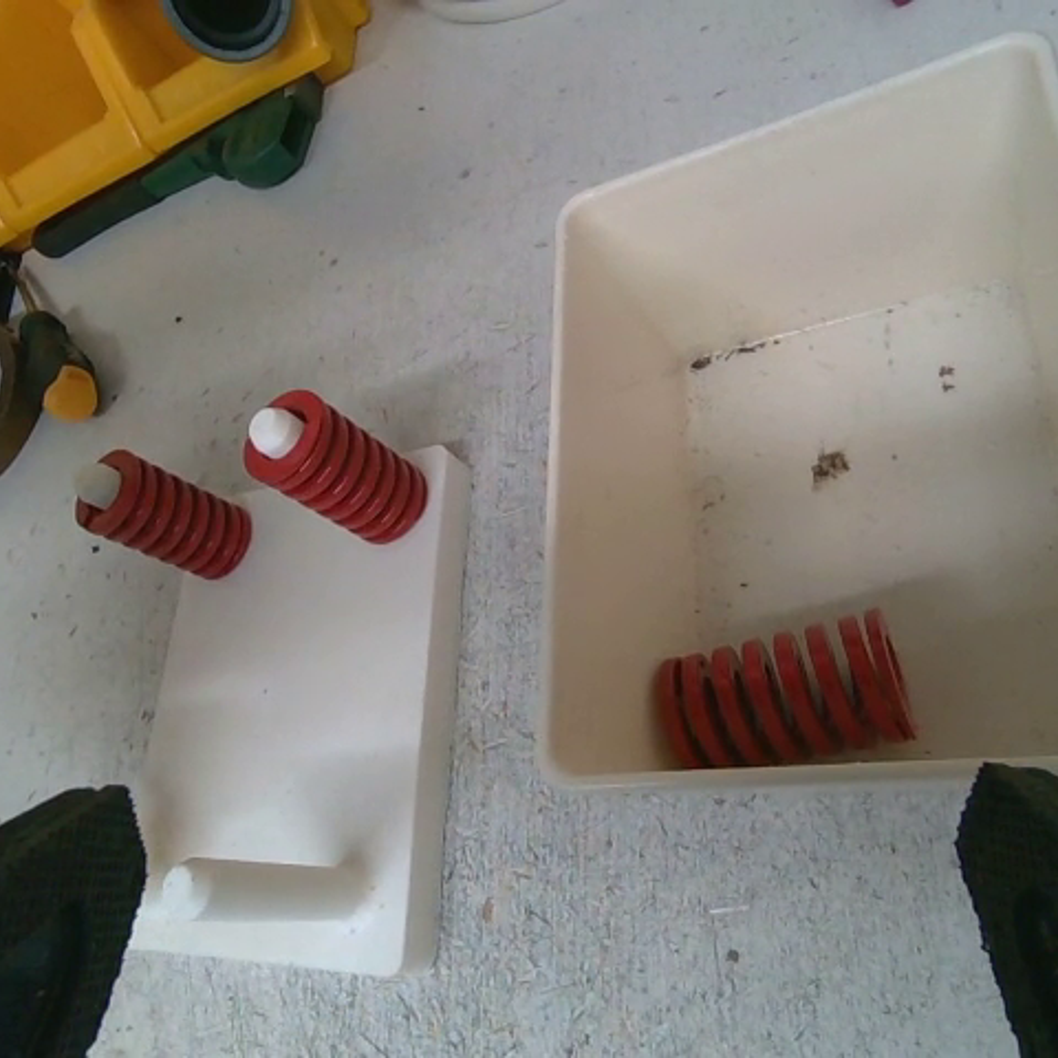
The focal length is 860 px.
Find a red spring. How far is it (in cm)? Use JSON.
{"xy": [746, 706], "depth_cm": 19.2}
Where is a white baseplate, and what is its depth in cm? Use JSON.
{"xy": [305, 710], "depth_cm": 27.5}
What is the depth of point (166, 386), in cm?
40.8
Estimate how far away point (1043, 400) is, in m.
0.207
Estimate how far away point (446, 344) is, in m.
0.322
